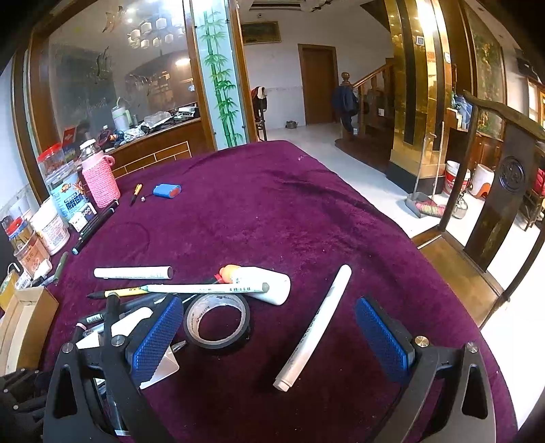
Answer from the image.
checking depth order, the surface at (233, 284) or the surface at (255, 409) nearer the camera?
surface at (255, 409)
If I'm looking through this camera, how far away is the surface at (421, 129) in centimetres?
129.9
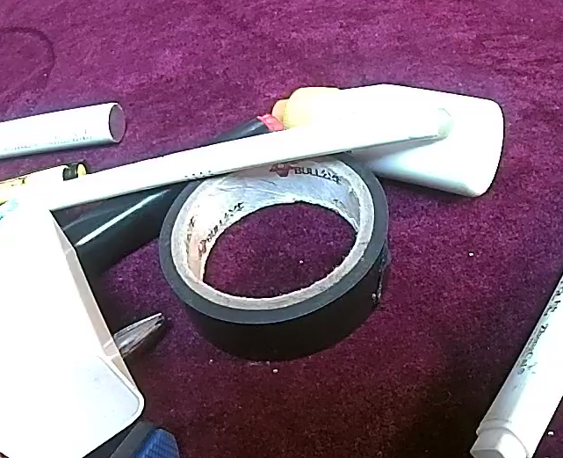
checking depth order, the surface at (254, 83) or the surface at (163, 350) nearer the camera?
surface at (163, 350)
If I'm looking through this camera, how far away is the surface at (26, 340) in centimetres?
10.0
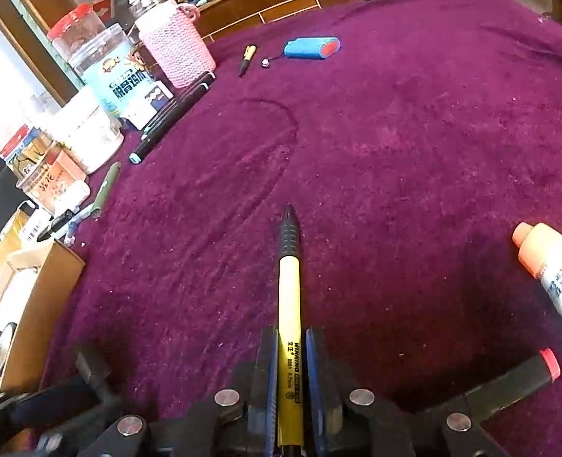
checking depth order, the surface at (66, 255) or the surface at (474, 157) nearer the camera?
surface at (474, 157)
If I'm looking through this camera, how far away is the surface at (328, 188) in centimetres?
18.2
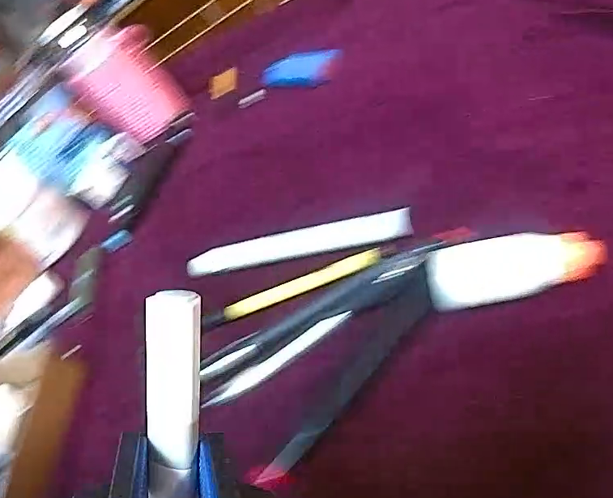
checking depth order, the surface at (427, 321) or the surface at (440, 447) nearer the camera?
surface at (440, 447)
If I'm looking through this camera, how far away is the surface at (372, 242) in centimetres?
27.3
